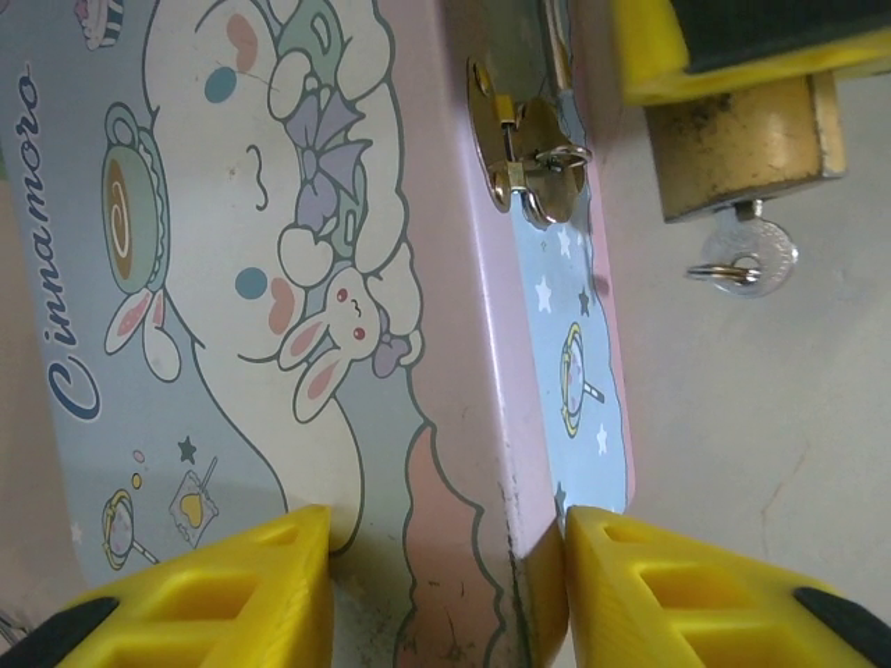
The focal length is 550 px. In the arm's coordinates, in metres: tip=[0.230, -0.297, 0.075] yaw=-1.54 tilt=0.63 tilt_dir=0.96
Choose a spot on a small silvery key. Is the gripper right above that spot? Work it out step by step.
Small silvery key: at (745, 258)
Where the gripper would land: (455, 536)
Error right in the image ≈ 0.040 m
Error up in the image ≈ 0.048 m
Image right, in the arm's axes = (cos(yaw), sin(yaw)) = (cos(-1.54), sin(-1.54)) = (0.031, -1.000)
Image up, in the arm's axes = (-sin(yaw), cos(yaw)) = (1.000, 0.031)
Move = error right × image right + error up × image up = 0.040 × (0.031, -1.000) + 0.048 × (1.000, 0.031) = (0.049, -0.039) m
Target = tip + move = (0.230, -0.297) + (0.049, -0.039) = (0.279, -0.336) m
Length of the move = √(0.049² + (-0.039)²) = 0.063 m
Lined up (within 0.02 m)? 0.063 ≥ 0.02, so no
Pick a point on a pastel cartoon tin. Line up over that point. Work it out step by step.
Pastel cartoon tin: at (251, 279)
Where the gripper would land: (455, 536)
Error right in the image ≈ -0.028 m
Error up in the image ≈ 0.045 m
Image right, in the arm's axes = (cos(yaw), sin(yaw)) = (cos(-1.54), sin(-1.54)) = (0.031, -1.000)
Image up, in the arm's axes = (-sin(yaw), cos(yaw)) = (1.000, 0.031)
Move = error right × image right + error up × image up = -0.028 × (0.031, -1.000) + 0.045 × (1.000, 0.031) = (0.044, 0.029) m
Target = tip + move = (0.230, -0.297) + (0.044, 0.029) = (0.274, -0.268) m
Length of the move = √(0.044² + 0.029²) = 0.053 m
Lined up before moving (within 0.02 m)? 0.053 ≥ 0.02, so no
